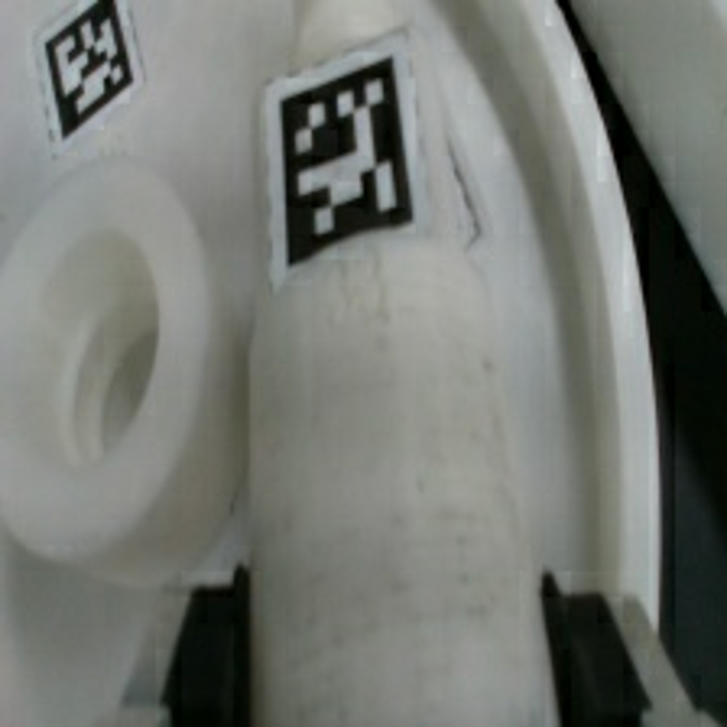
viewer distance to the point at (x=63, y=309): 9.8 cm
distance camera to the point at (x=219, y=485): 9.9 cm
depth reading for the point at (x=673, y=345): 11.1 cm
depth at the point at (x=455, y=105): 12.2 cm
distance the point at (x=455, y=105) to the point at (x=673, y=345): 5.6 cm
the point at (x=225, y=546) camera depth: 10.7 cm
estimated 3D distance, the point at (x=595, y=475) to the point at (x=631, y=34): 5.7 cm
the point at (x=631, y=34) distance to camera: 11.3 cm
